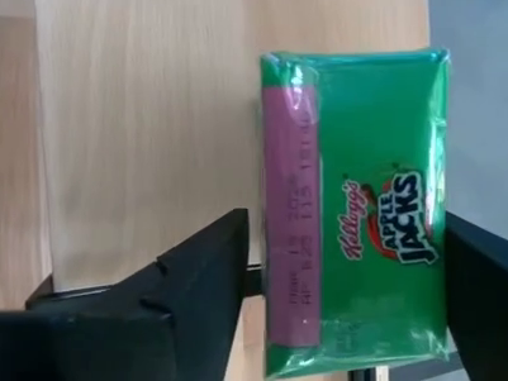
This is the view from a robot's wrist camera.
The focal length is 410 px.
Prompt: Is the green printed cardboard cereal box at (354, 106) higher or lower than the gripper's aim point in the wrist camera, and by what distance, in cm?
Response: In the gripper frame, the vertical correction needed to align with the green printed cardboard cereal box is 3.4 centimetres up.

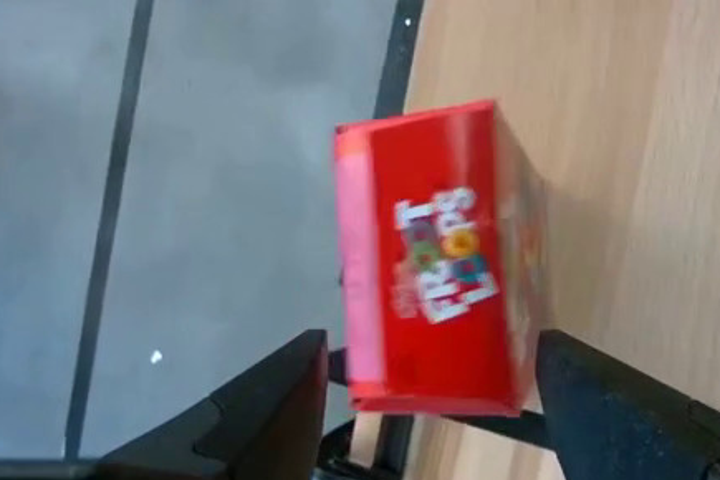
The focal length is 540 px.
Prompt: Is the red cereal box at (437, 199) higher or lower than the gripper's aim point in the wrist camera, and by what distance, in cm?
Response: In the gripper frame, the vertical correction needed to align with the red cereal box is 2.8 centimetres up.

